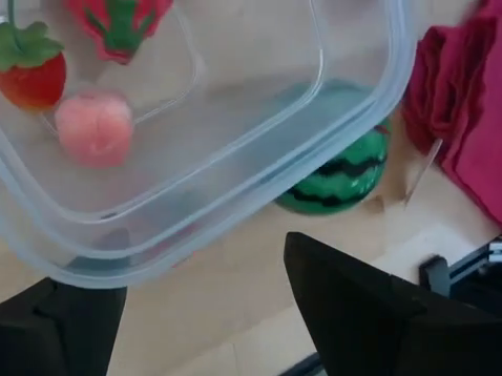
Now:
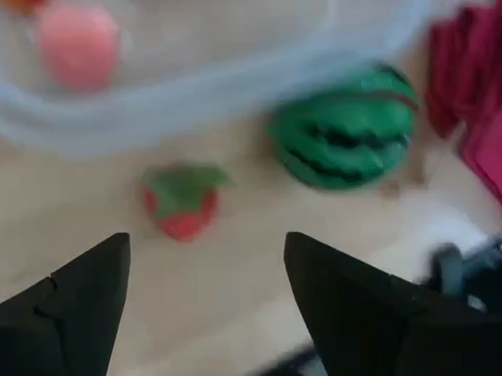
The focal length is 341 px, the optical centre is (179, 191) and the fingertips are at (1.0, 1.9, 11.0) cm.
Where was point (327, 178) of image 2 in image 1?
[308, 203]
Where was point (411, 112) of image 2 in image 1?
[384, 137]
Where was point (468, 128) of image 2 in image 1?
[446, 143]
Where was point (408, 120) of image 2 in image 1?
[381, 145]
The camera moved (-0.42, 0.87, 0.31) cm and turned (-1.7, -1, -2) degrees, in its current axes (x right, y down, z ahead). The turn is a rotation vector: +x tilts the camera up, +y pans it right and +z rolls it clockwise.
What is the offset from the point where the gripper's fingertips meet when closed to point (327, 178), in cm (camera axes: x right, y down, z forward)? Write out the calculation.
Match in image 1: (308, 203)
Lens distortion: small
Corrected for the turn = (308, 203) rotated by (1.7, 1, 2) degrees = (314, 198)
Shift in y = 198 − 178 = 20 px
Pixels from centre = 198 − 191 = 7 px
Depth = (focal length × move down − pixels from centre × move ahead) ÷ shift = (341 × 0.87 − 7 × 0.31) ÷ 20 = (296.67 − 2.17) ÷ 20 = 294.5 ÷ 20 = 14.7 cm
Right of the camera = (x − centre x) × depth ÷ focal length = (327 − 179) × 14.7 ÷ 341 = 6.4 cm
Down from the camera = (y − centre y) × depth ÷ focal length = (178 − 191) × 14.7 ÷ 341 = -0.6 cm
From the fingertips = (right, down, depth) − fingertips = (6.4, -0.6, 14.7) − (1.0, 1.9, 11.0) = (5.4, -2.5, 3.7) cm
Between the fingers? no
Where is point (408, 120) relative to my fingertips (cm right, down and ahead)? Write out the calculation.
Match in image 1: (381, 145)
Lens distortion: small, but the shift is too small to rely on once the turn is undone
Depth ≈ 13.7 cm
Right of the camera = (x − centre x) × depth ÷ focal length = (408 − 179) × 13.7 ÷ 341 = 9.2 cm
Down from the camera = (y − centre y) × depth ÷ focal length = (120 − 191) × 13.7 ÷ 341 = -2.9 cm
From the fingertips = (right, down, depth) − fingertips = (9.2, -2.9, 13.7) − (1.0, 1.9, 11.0) = (8.2, -4.8, 2.7) cm
Between the fingers? no
